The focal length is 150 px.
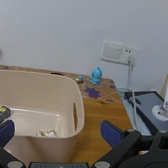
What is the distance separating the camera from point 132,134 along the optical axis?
0.091 metres

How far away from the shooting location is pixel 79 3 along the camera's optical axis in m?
0.556

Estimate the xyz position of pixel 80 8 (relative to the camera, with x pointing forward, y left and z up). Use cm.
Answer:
(56.8, 0.3, 31.4)

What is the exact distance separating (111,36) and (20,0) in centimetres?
43.0

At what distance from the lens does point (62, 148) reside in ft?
0.688

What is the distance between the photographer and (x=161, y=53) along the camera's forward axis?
26.72 inches

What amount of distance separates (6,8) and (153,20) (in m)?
0.676

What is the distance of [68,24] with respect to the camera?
59.7cm

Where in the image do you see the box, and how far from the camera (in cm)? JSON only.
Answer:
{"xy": [1, 112], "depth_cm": 33.3}

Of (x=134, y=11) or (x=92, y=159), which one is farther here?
(x=134, y=11)

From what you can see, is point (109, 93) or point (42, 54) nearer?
point (109, 93)

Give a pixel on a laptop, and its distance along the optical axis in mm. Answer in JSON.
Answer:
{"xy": [147, 108], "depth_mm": 607}

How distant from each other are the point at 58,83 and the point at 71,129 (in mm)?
123

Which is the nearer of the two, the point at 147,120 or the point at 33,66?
the point at 147,120

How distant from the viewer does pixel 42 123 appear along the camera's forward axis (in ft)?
1.207

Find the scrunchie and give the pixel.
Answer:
(46, 133)

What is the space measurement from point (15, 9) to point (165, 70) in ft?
2.626

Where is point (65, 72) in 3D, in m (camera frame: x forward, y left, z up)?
(0.698, 0.088, 0.055)

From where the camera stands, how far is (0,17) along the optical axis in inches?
21.51

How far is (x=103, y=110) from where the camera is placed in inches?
18.99
